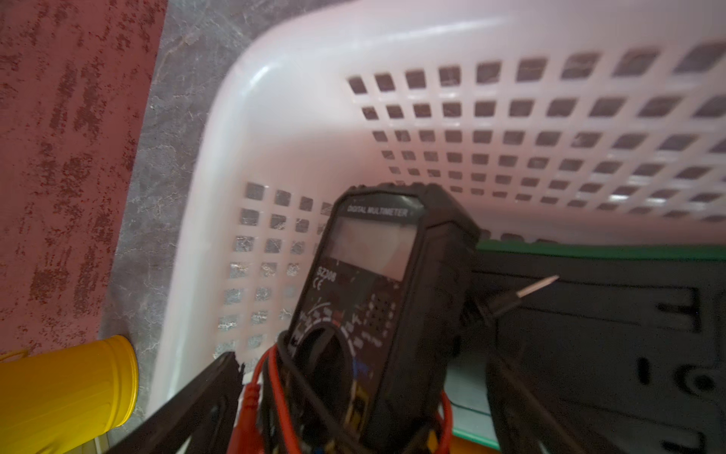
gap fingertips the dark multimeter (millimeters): 26
